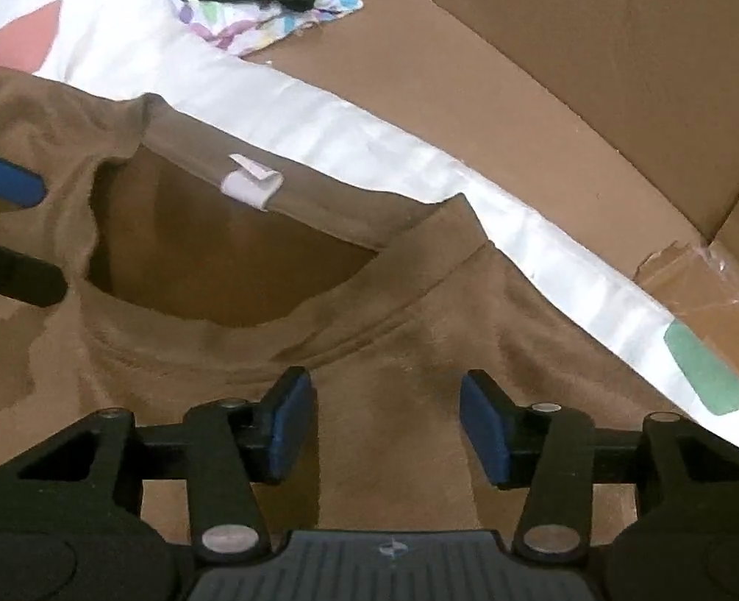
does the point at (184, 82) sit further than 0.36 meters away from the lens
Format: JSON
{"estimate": false}

